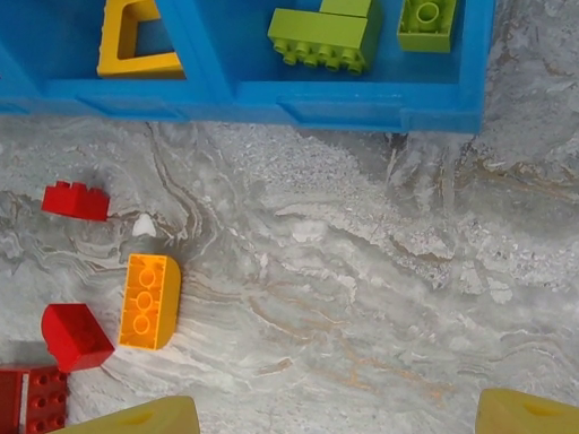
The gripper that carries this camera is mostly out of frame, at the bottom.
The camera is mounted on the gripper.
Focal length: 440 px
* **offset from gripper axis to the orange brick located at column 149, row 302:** left 12.6 centimetres / down 9.2 centimetres
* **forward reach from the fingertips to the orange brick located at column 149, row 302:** 18.9 centimetres
